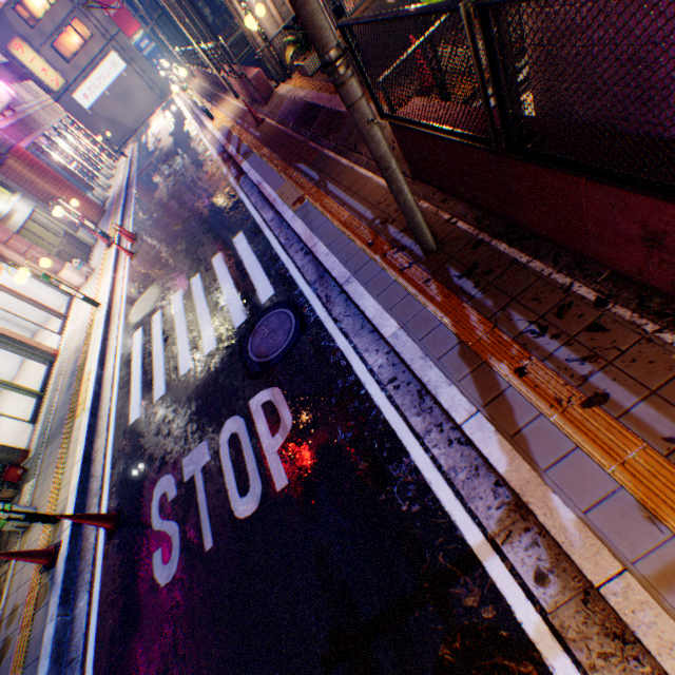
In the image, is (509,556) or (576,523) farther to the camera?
(509,556)

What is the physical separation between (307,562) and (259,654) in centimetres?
92

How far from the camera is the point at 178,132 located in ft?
71.4

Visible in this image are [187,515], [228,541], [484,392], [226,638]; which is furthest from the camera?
[187,515]

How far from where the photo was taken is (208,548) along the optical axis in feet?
14.1

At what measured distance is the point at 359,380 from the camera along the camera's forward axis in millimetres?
4336

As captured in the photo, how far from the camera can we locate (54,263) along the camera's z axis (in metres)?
13.2

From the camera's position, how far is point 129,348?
348 inches

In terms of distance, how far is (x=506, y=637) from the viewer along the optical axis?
2.47 metres

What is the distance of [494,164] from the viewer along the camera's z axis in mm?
3381

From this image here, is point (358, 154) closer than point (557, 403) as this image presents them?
No

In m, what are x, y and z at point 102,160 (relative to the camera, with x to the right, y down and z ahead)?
(-19.25, -14.49, 27.69)

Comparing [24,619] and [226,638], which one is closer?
[226,638]

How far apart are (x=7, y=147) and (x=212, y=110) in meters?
10.1

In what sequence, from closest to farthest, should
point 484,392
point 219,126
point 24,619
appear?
point 484,392 → point 24,619 → point 219,126

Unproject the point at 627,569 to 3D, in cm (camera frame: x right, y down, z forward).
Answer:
(187, 150, 218)

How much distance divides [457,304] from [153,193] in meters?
17.9

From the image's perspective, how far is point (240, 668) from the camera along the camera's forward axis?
11.1 feet

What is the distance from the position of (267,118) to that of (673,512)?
13.7 metres

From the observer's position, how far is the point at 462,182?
417 centimetres

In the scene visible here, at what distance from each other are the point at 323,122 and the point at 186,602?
31.6 ft

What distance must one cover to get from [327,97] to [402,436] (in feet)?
29.5

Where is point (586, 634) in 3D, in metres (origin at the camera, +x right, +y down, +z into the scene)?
(1.68, 1.99, 2.27)
